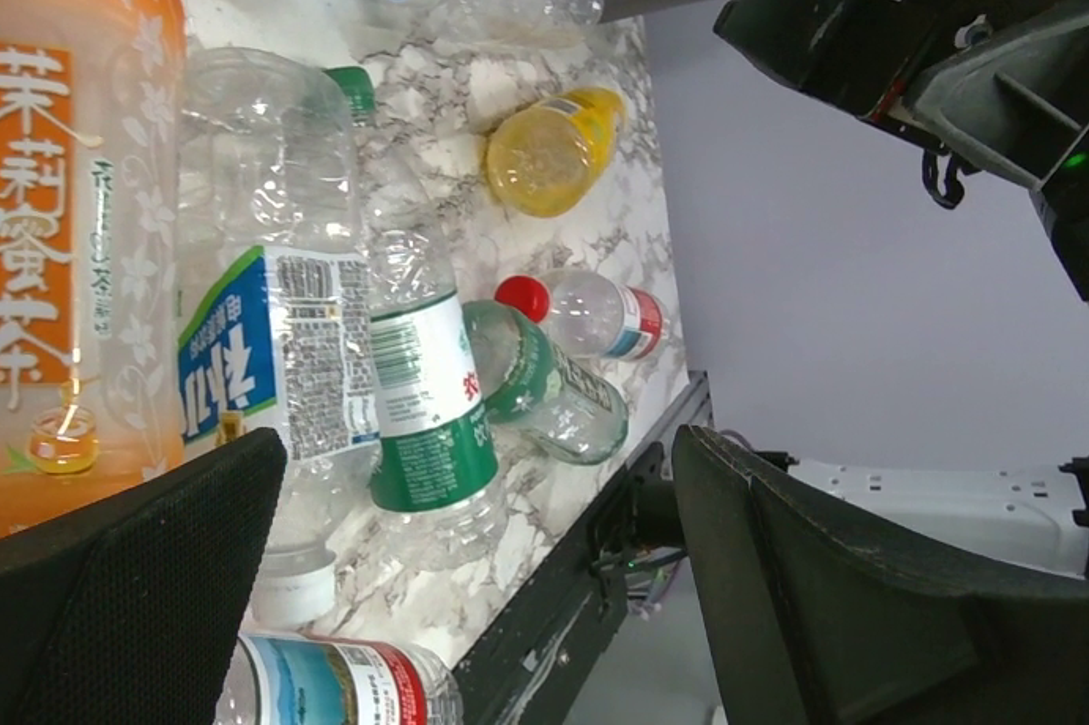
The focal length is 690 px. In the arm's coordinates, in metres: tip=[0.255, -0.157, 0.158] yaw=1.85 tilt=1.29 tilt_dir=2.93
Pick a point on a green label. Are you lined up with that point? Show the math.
Green label: at (440, 464)
Going straight down, the gripper lands at: (91, 443)
Error right in the image ≈ 0.123 m
Error up in the image ≈ -0.009 m
Image right, in the arm's axes = (cos(yaw), sin(yaw)) = (cos(1.85), sin(1.85)) = (-0.276, 0.961)
Image up, in the arm's axes = (-sin(yaw), cos(yaw)) = (-0.961, -0.276)
Move = error right × image right + error up × image up = 0.123 × (-0.276, 0.961) + (-0.009) × (-0.961, -0.276) = (-0.025, 0.121) m
Target = tip + move = (0.255, -0.157) + (-0.025, 0.121) = (0.230, -0.036) m
Distance to move = √((-0.025)² + 0.121²) = 0.124 m
Lined up (within 0.02 m)? 0.124 ≥ 0.02, so no
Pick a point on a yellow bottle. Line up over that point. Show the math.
Yellow bottle: at (550, 145)
Going straight down, the gripper lands at: (91, 443)
Error right in the image ≈ 0.235 m
Error up in the image ≈ 0.183 m
Image right, in the arm's axes = (cos(yaw), sin(yaw)) = (cos(1.85), sin(1.85)) = (-0.276, 0.961)
Image up, in the arm's axes = (-sin(yaw), cos(yaw)) = (-0.961, -0.276)
Move = error right × image right + error up × image up = 0.235 × (-0.276, 0.961) + 0.183 × (-0.961, -0.276) = (-0.241, 0.175) m
Target = tip + move = (0.255, -0.157) + (-0.241, 0.175) = (0.014, 0.018) m
Distance to move = √((-0.241)² + 0.175²) = 0.298 m
Lined up already (within 0.02 m)? 0.298 ≥ 0.02, so no
